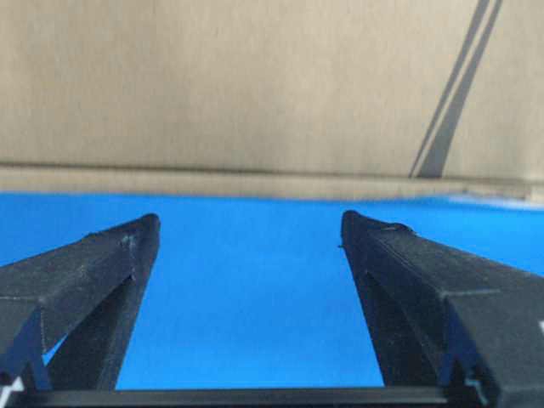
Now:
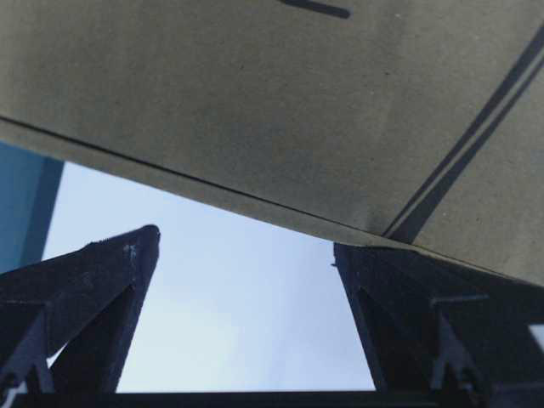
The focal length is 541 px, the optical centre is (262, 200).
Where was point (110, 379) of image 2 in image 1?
on the gripper
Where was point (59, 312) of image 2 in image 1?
on the gripper
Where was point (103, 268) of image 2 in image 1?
on the gripper
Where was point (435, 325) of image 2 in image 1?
on the gripper
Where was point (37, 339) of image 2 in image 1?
on the gripper
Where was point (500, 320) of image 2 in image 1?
on the gripper
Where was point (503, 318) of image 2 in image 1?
on the gripper
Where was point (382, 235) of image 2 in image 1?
moved
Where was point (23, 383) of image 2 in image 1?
on the gripper
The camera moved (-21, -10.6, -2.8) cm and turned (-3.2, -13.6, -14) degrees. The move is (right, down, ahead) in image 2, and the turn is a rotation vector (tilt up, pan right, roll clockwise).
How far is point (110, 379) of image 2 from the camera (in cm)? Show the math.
Same point in image 1: it moves with the camera, so can't triangulate
Depth ≈ 12.5 cm
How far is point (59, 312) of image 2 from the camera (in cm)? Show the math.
Same point in image 1: it moves with the camera, so can't triangulate
Depth ≈ 9.6 cm
